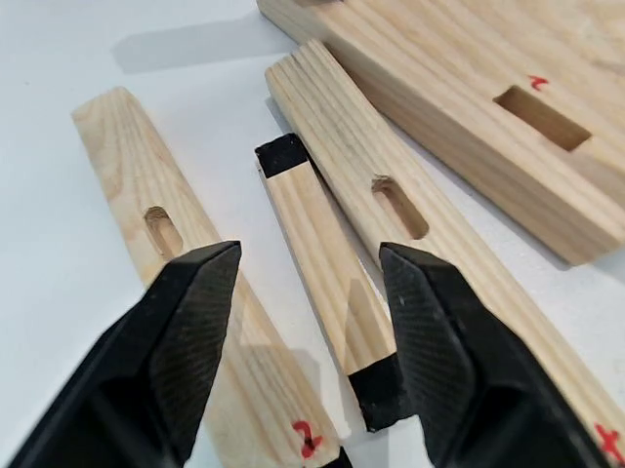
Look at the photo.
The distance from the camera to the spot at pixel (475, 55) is 13cm.
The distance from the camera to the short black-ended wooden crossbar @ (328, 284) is 12cm.
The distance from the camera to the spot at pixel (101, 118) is 17cm.
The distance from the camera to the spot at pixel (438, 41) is 14cm.
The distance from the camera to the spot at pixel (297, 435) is 10cm.
